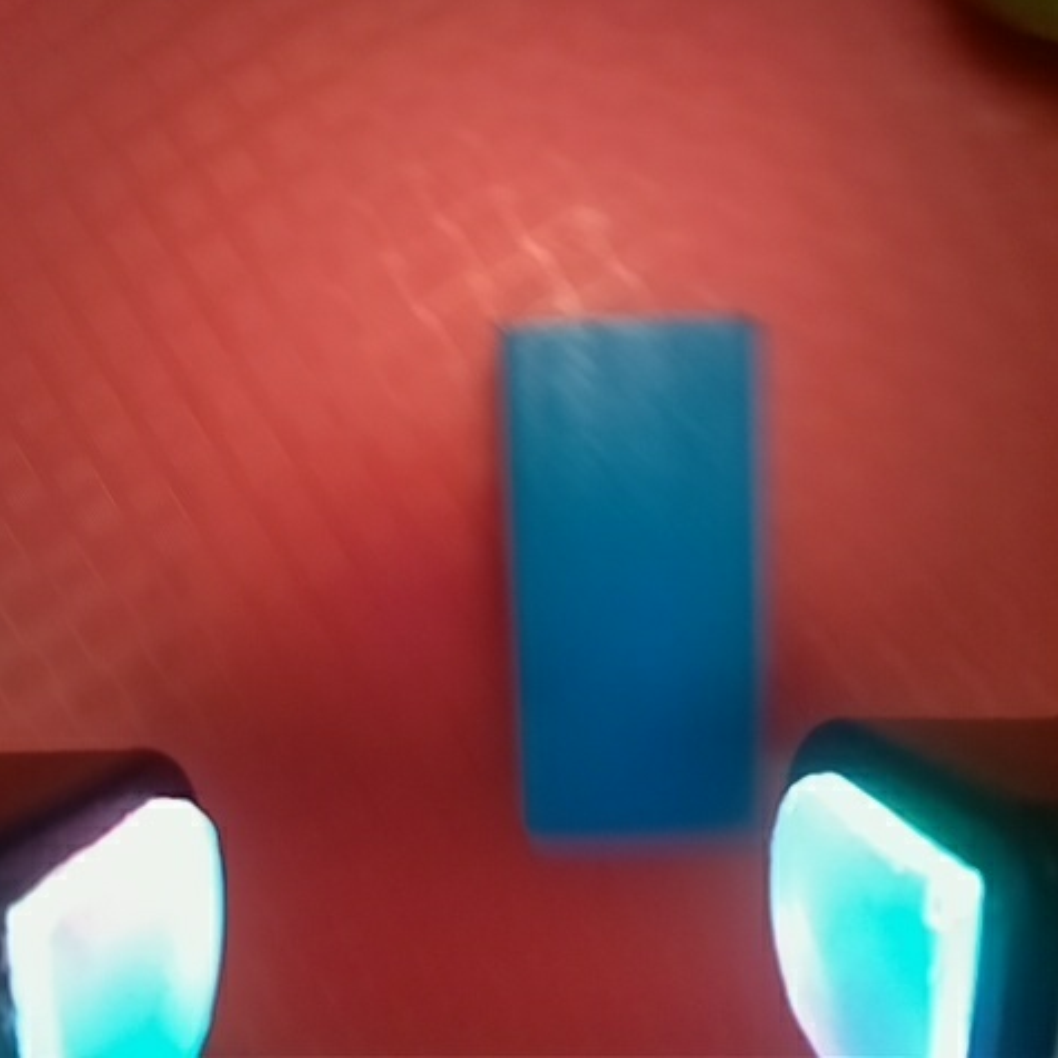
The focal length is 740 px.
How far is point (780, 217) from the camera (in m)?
0.10
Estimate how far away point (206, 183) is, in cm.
10.1
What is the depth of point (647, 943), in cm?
11.1
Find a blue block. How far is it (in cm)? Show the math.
Location: (631, 413)
Endpoints: (629, 322), (636, 839)
Apparent size = √((636 − 629)² + (839 − 322)²) = 517 px
Actual size ≈ 6.6 cm
Distance from the camera = focal length × actual size ÷ apparent size = 740 × 6.6 ÷ 517 = 9.4 cm
